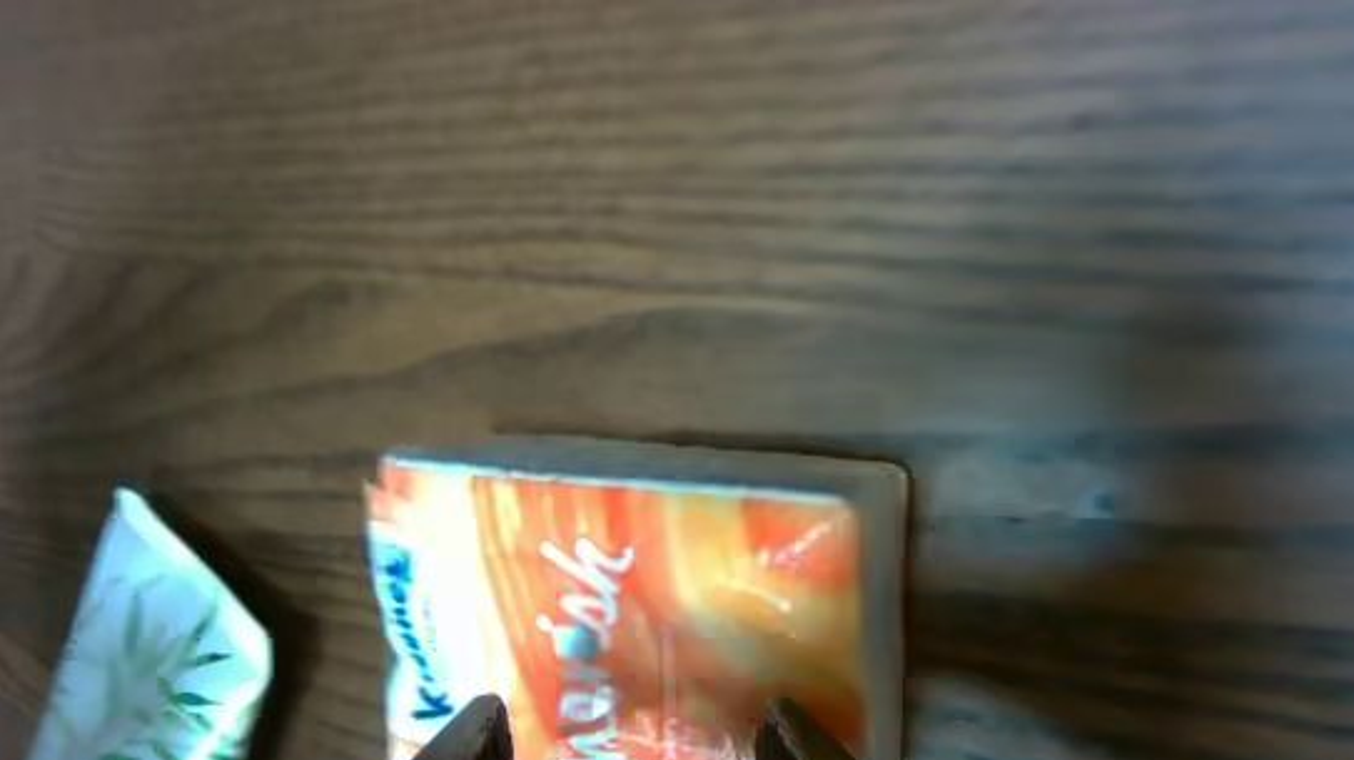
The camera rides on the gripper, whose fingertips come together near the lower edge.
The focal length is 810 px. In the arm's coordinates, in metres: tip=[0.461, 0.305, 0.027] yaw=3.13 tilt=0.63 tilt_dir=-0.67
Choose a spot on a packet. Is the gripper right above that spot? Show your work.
Packet: pixel (140, 748)
Where the gripper would land: (658, 719)
Offset right in the image ≈ -0.121 m
Offset up in the image ≈ -0.032 m
Image right, in the arm's axes = (cos(yaw), sin(yaw)) = (cos(3.13), sin(3.13)) = (-1.000, 0.012)
Image up, in the arm's axes = (-sin(yaw), cos(yaw)) = (-0.012, -1.000)
Move = offset right * image right + offset up * image up = -0.121 * (-1.000, 0.012) + (-0.032) * (-0.012, -1.000) = (0.121, 0.031) m
New position = tip + move = (0.461, 0.305) + (0.121, 0.031) = (0.582, 0.336) m
Distance to move = sqrt(0.121^2 + 0.031^2) = 0.125 m
Lined up (within 0.02 m)? 0.125 >= 0.02, so no
